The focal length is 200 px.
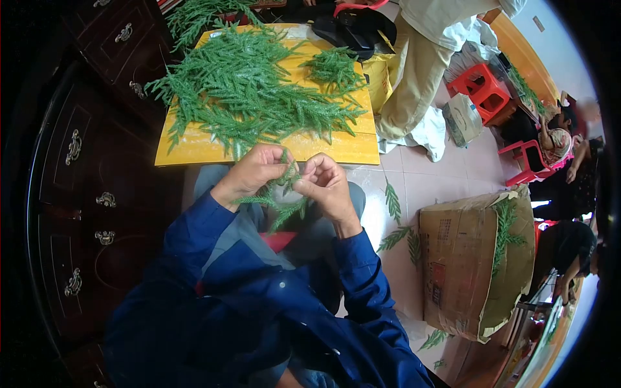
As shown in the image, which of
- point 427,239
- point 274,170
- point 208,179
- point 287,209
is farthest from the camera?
point 427,239

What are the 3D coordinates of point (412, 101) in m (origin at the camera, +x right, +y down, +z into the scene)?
(0.467, -0.417, 0.718)

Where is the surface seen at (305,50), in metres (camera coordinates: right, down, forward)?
(-0.003, -0.470, 0.524)

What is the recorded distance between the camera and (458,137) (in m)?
1.082

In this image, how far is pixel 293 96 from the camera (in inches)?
16.95

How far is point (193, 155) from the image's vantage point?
431 mm

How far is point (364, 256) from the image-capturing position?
13.85 inches

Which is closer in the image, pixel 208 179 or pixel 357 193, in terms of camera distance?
pixel 208 179

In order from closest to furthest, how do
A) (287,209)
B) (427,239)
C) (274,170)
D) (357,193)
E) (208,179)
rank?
(274,170)
(287,209)
(208,179)
(357,193)
(427,239)

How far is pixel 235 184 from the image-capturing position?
0.294 metres

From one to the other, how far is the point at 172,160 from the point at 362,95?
545 mm

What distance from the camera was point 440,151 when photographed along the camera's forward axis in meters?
1.046

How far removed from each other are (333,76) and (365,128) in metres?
0.164

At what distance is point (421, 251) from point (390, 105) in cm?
81.5

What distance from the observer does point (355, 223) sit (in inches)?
13.56

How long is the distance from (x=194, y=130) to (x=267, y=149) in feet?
0.937

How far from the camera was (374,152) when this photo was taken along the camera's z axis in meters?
0.479

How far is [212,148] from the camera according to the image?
440 mm

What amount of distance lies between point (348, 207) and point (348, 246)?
0.254ft

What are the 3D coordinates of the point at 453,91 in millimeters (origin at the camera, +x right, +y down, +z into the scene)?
(1244, -879, 1175)

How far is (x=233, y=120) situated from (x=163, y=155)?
0.214m

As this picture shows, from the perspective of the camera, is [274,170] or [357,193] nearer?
[274,170]

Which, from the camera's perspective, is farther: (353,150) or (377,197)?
(377,197)
